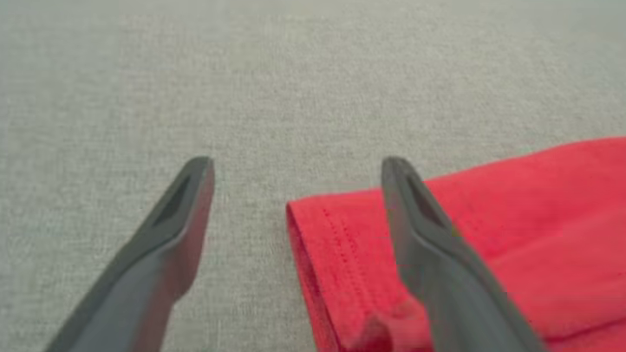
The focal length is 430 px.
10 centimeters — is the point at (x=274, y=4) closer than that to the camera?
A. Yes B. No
B.
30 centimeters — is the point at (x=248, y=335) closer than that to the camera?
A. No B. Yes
B.
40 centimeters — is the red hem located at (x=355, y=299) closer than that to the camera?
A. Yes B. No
A.
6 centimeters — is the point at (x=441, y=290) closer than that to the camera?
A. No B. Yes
A.
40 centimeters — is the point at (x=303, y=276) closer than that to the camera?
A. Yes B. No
A.
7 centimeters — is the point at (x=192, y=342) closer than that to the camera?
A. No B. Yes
A.
